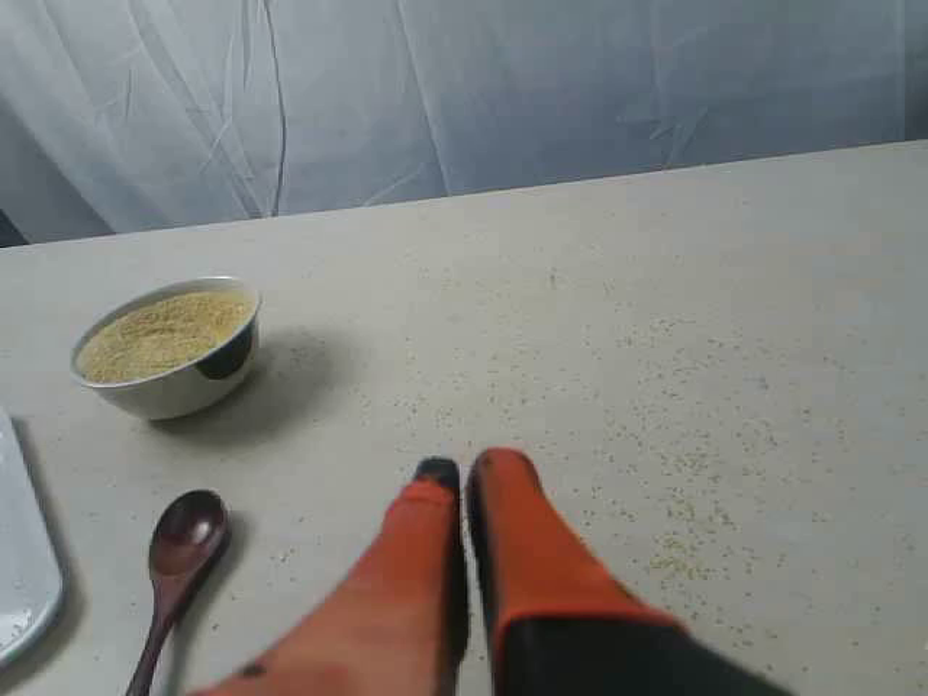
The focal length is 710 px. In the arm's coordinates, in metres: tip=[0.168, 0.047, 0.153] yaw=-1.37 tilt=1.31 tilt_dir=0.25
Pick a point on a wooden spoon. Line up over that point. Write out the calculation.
Wooden spoon: pixel (186, 541)
Spot straight below the gripper: below the picture
Gap right in the picture ≈ -0.171 m
Gap up in the picture ≈ 0.155 m
Picture right, in the arm's axes = (cos(yaw), sin(yaw)) = (cos(-1.37), sin(-1.37)) = (0.199, -0.980)
Picture up, in the arm's axes = (-sin(yaw), cos(yaw)) = (0.980, 0.199)
Move = gap right * picture right + gap up * picture up = -0.171 * (0.199, -0.980) + 0.155 * (0.980, 0.199) = (0.118, 0.198) m
New position = tip + move = (0.168, 0.047) + (0.118, 0.198) = (0.286, 0.245) m
Length of the move = sqrt(0.118^2 + 0.198^2) = 0.230 m
Lined up before the move (within 0.02 m)? 0.230 >= 0.02, so no
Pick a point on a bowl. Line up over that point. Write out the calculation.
Bowl: pixel (167, 383)
Spot straight below the gripper: below the picture
Gap right in the picture ≈ -0.201 m
Gap up in the picture ≈ 0.248 m
Picture right, in the arm's axes = (cos(yaw), sin(yaw)) = (cos(-1.37), sin(-1.37)) = (0.199, -0.980)
Picture up, in the arm's axes = (-sin(yaw), cos(yaw)) = (0.980, 0.199)
Move = gap right * picture right + gap up * picture up = -0.201 * (0.199, -0.980) + 0.248 * (0.980, 0.199) = (0.203, 0.246) m
New position = tip + move = (0.168, 0.047) + (0.203, 0.246) = (0.371, 0.293) m
Length of the move = sqrt(0.203^2 + 0.246^2) = 0.319 m
Lined up before the move (within 0.02 m)? 0.319 >= 0.02, so no
